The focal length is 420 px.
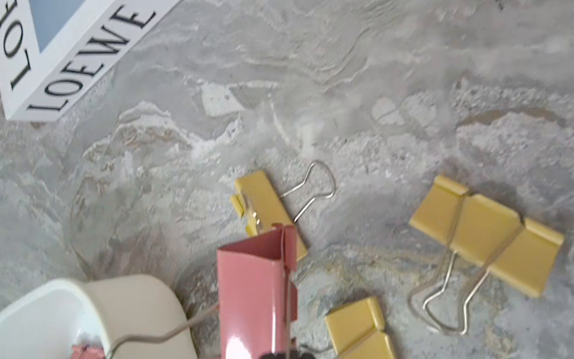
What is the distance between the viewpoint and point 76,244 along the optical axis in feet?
1.170

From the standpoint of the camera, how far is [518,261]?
0.519ft

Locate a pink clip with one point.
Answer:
[253,319]

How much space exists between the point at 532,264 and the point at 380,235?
0.067 metres

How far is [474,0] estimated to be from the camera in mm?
175

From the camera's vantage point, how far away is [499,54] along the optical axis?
0.171m

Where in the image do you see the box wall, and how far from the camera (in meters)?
(157, 350), 0.244 meters

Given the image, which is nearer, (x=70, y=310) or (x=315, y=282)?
(x=315, y=282)

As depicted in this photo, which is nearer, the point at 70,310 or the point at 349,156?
the point at 349,156

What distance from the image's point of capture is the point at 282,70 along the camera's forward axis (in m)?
0.233

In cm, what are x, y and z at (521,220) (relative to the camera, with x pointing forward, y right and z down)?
(16.7, 9.4, 1.4)

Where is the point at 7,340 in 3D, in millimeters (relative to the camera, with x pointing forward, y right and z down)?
(306, -197, 105)

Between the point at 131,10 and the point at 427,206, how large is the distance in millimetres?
219

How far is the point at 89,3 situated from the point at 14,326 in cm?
21.6

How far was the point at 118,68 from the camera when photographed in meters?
0.317

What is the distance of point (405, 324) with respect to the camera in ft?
0.662

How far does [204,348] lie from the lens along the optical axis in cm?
27.5

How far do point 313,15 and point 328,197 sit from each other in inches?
3.63

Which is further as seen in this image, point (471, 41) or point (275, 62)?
point (275, 62)
